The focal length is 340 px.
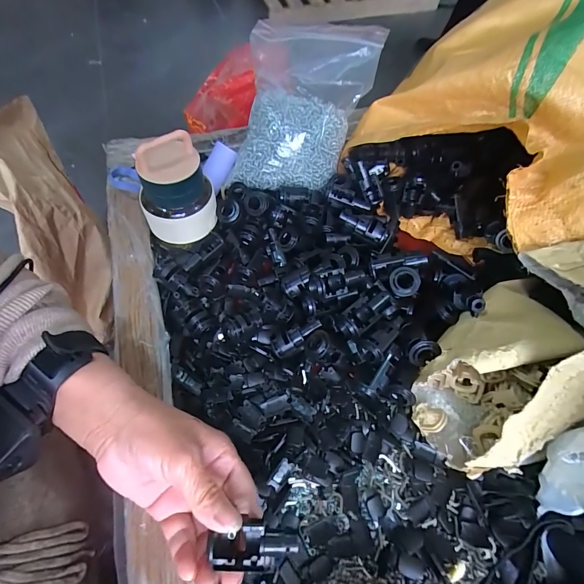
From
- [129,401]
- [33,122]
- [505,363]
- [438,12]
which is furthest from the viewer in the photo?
[438,12]

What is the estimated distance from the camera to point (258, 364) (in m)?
0.328

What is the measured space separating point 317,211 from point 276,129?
4.05 inches

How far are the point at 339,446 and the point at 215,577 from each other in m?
0.127

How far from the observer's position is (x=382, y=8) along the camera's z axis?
217.6cm

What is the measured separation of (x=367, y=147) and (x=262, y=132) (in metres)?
0.127

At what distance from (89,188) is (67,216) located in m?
0.944

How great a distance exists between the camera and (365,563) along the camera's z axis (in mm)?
270

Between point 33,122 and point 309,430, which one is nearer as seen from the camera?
point 309,430

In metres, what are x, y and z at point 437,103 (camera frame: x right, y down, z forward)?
(0.156, -0.206, 0.365)

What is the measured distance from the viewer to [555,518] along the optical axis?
0.260 meters

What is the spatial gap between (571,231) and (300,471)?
1.019 feet

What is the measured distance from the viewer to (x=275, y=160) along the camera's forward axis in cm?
37.9

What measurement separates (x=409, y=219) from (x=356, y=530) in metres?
0.327

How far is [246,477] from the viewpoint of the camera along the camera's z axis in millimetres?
240

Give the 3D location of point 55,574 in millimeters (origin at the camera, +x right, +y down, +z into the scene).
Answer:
(-183, 216, 270)

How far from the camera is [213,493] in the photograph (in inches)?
8.36

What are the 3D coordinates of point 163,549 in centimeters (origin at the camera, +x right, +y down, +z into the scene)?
(-9.5, 18.6, 25.6)

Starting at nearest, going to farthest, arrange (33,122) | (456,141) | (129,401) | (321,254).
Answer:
(129,401) → (321,254) → (456,141) → (33,122)

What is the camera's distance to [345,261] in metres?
0.341

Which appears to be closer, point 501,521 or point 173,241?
point 501,521

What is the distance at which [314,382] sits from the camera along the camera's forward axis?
1.069ft
